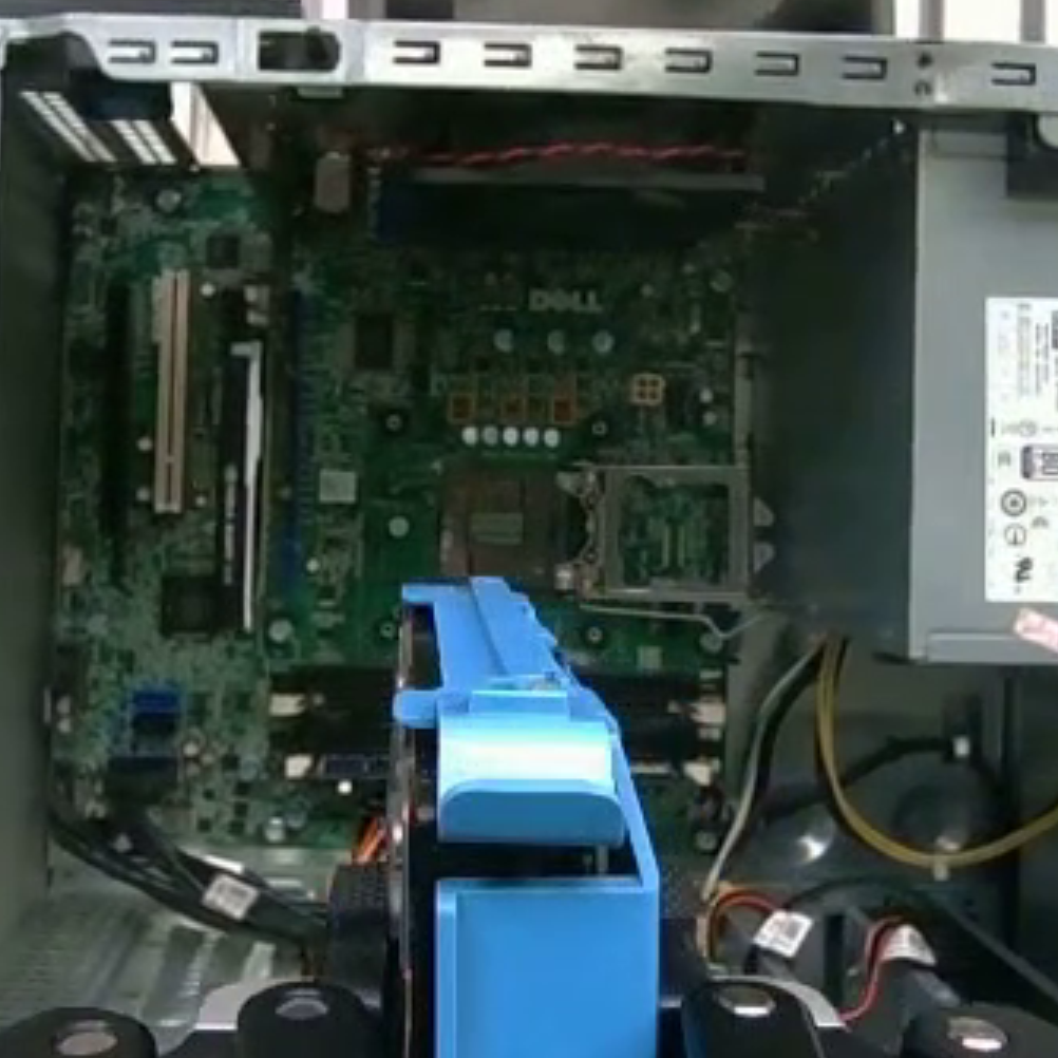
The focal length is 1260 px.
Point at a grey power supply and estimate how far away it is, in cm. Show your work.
Pixel: (999, 422)
Edges: (988, 660), (1001, 137)
Span in the image = √((1001 − 988)² + (660 − 137)²) = 523 px
True span ≈ 13.4 cm
Distance = focal length × true span ÷ span in the image = 1260 × 13.4 ÷ 523 = 32.3 cm
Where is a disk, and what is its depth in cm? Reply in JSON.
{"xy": [524, 898], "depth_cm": 12.0}
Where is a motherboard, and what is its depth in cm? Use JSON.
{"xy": [429, 460], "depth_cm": 45.8}
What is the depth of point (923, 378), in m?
0.320
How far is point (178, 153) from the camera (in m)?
0.433
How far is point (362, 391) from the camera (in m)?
0.458
